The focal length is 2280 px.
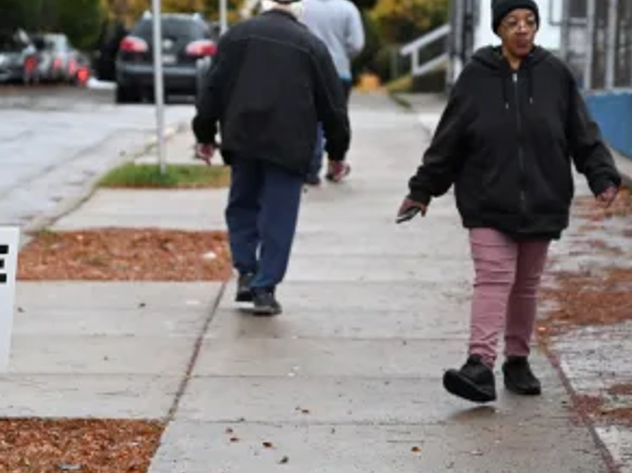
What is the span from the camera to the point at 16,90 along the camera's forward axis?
46.5 meters

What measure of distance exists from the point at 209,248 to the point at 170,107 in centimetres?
2140

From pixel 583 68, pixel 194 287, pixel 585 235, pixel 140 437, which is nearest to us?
pixel 140 437

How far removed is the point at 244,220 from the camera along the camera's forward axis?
11.5 meters

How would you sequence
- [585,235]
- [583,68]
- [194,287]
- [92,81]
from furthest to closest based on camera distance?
[92,81]
[583,68]
[585,235]
[194,287]

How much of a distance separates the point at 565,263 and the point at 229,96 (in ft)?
9.81

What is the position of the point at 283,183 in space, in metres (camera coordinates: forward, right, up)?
(11.20, -0.16, 0.26)

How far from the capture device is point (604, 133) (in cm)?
2128

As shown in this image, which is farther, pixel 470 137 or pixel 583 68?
pixel 583 68

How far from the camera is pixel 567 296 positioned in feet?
39.7

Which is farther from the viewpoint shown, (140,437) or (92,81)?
(92,81)

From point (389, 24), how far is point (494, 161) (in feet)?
166

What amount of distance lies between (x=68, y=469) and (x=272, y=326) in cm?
347

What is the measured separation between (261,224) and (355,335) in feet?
2.90

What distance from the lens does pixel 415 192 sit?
29.4 ft

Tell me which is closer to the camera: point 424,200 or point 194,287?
point 424,200

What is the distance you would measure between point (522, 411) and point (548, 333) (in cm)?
215

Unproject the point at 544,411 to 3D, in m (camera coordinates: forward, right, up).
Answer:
(8.72, 0.87, -0.67)

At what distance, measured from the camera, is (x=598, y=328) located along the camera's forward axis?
35.6 ft

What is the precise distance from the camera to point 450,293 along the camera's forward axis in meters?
12.1

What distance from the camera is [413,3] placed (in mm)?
58382

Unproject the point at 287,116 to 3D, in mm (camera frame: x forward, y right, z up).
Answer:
(11188, -139, 593)

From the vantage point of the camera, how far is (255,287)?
11.3 metres
